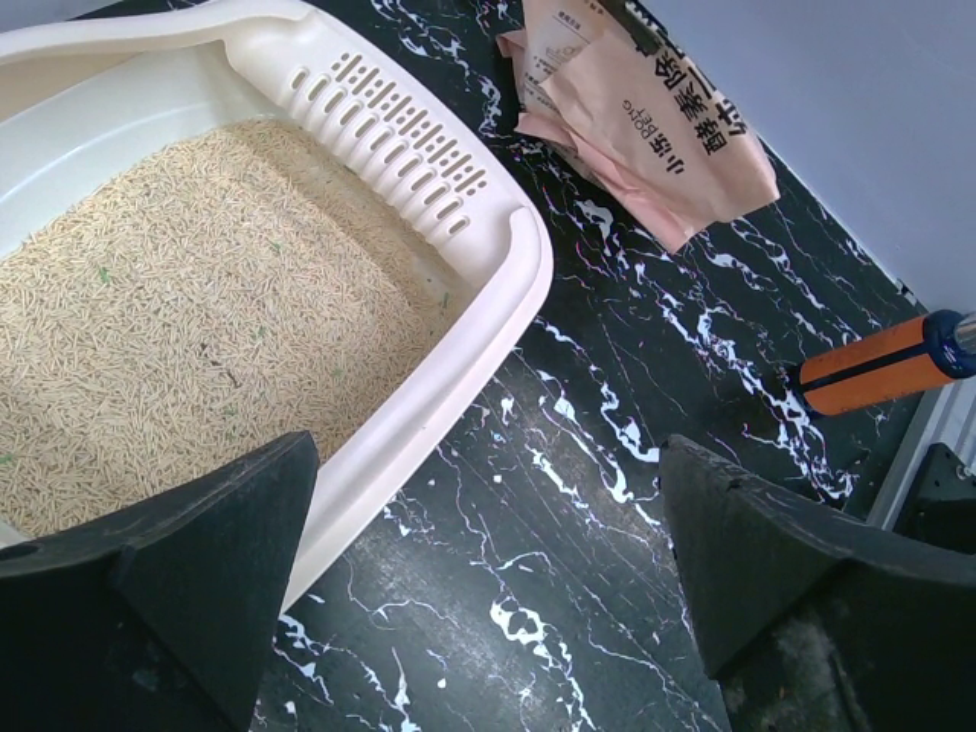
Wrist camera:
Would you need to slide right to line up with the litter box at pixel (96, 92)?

no

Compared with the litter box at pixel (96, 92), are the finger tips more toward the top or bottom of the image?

bottom

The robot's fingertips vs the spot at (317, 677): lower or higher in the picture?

higher

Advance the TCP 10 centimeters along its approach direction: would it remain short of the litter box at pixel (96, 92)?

yes

